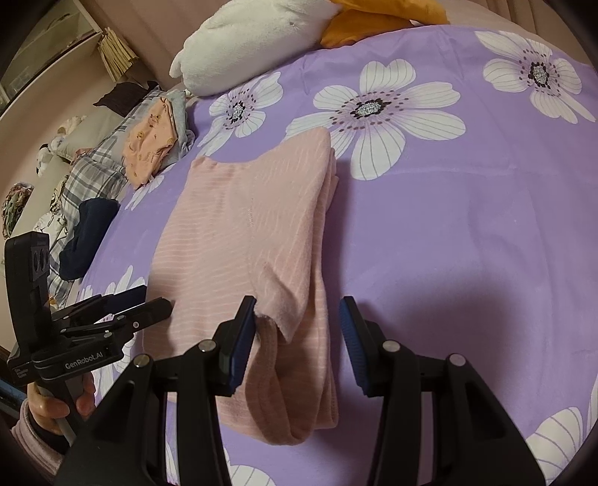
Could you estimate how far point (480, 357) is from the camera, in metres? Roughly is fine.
0.08 metres
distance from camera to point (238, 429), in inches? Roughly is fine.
4 inches
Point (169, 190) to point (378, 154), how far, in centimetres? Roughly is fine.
40 centimetres
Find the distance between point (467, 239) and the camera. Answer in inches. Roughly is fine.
5 inches
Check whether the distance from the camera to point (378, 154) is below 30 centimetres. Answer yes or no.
yes
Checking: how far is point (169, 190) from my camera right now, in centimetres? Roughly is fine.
40 centimetres
